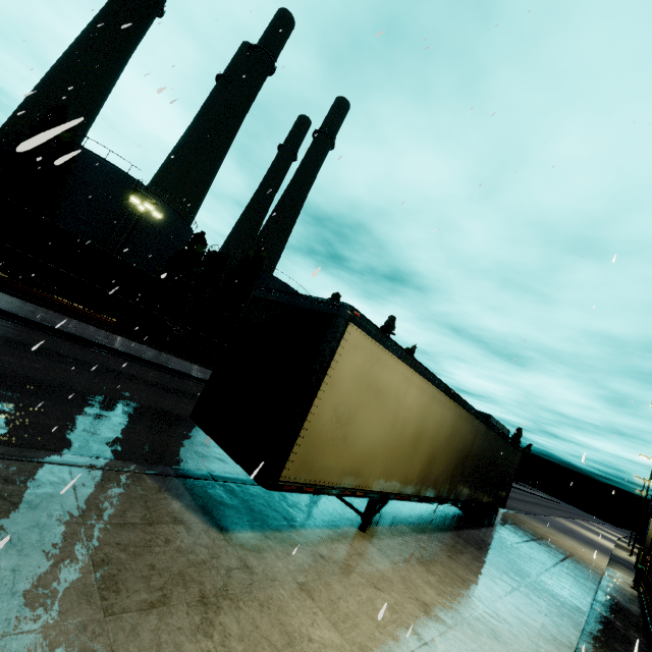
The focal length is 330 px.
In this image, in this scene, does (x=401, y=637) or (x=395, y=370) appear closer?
(x=401, y=637)

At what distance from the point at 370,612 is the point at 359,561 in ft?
4.09

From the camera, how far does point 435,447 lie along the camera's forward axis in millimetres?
8180

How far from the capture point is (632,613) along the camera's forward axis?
11164 mm

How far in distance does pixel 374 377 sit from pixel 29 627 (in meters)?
4.67

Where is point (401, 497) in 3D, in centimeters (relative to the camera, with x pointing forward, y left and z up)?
(732, -171, -386)

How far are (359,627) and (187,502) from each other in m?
2.81

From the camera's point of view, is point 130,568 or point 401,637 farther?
point 401,637

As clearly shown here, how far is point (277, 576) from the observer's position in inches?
163

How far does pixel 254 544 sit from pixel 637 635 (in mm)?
12118

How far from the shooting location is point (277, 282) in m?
47.2

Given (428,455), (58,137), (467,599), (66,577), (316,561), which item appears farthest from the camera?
(58,137)

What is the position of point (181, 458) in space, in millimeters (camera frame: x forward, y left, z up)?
(7016, 3102, -2861)

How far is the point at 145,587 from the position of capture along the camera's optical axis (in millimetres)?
3080

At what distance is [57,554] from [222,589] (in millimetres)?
1617

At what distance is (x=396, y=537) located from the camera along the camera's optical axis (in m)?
7.44

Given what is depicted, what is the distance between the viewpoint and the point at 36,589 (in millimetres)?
2600

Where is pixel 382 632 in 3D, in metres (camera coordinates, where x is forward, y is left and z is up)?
(3.99, -0.69, -3.75)

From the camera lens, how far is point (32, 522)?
3.23 metres

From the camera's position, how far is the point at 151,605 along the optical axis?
9.58ft

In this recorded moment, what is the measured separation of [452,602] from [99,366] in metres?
12.3

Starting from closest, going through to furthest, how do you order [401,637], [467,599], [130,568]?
[130,568], [401,637], [467,599]

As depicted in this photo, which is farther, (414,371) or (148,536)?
(414,371)
